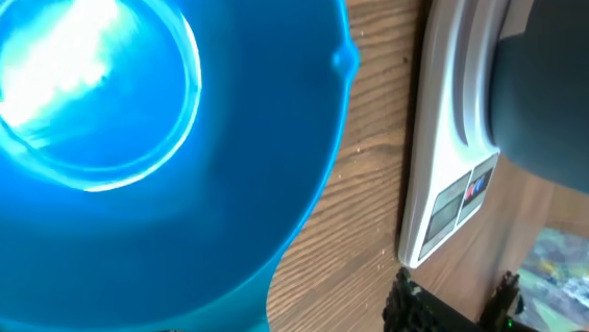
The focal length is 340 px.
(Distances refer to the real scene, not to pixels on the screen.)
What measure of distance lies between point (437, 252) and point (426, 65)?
0.186m

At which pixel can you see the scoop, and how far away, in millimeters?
[106,142], 89 millimeters

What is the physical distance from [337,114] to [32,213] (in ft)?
0.238

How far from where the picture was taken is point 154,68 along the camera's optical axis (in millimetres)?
95

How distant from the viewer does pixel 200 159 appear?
0.337ft

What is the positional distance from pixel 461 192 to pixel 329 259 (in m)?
0.140

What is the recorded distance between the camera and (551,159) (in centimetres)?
18.7

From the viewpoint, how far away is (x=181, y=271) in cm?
7.7

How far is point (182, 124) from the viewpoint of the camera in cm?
10.4

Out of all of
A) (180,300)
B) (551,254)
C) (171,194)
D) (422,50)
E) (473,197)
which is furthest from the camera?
(551,254)

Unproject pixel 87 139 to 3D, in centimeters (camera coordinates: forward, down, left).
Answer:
(8.6, -0.7, 5.4)

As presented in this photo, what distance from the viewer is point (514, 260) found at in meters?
0.657

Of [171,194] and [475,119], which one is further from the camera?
[475,119]

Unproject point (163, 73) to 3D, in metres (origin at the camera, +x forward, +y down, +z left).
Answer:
(0.097, -0.027, 0.038)

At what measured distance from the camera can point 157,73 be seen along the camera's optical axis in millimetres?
96

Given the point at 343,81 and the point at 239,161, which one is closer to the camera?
the point at 343,81

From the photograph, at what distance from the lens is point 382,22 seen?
0.176 m

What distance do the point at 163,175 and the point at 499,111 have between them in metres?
0.191
